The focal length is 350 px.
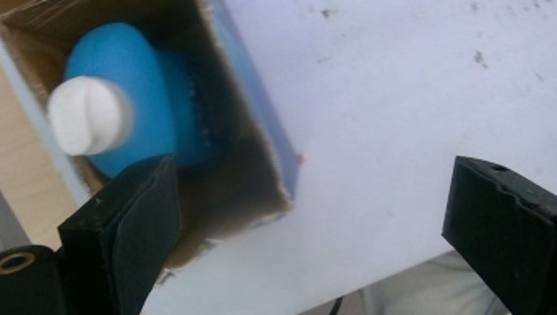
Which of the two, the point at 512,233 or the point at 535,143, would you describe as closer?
the point at 512,233

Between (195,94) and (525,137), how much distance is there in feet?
0.99

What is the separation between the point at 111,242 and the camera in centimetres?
6.6

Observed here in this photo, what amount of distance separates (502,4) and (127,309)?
372 millimetres

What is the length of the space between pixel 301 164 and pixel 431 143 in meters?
0.12

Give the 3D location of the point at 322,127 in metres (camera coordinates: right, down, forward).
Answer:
(0.041, -0.028, 0.333)

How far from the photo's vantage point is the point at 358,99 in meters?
0.33

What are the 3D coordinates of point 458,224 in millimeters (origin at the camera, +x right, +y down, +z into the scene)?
(48, 18, 93)

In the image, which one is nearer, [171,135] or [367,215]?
[171,135]

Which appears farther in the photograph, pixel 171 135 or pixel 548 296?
pixel 171 135

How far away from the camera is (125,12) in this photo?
219 mm

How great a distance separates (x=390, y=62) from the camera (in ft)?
1.06

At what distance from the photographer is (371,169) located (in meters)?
0.34

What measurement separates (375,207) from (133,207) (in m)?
0.30

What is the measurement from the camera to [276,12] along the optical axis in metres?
0.32

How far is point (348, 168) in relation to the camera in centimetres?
33.7

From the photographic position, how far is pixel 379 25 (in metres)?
0.32

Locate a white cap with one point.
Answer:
(90, 116)
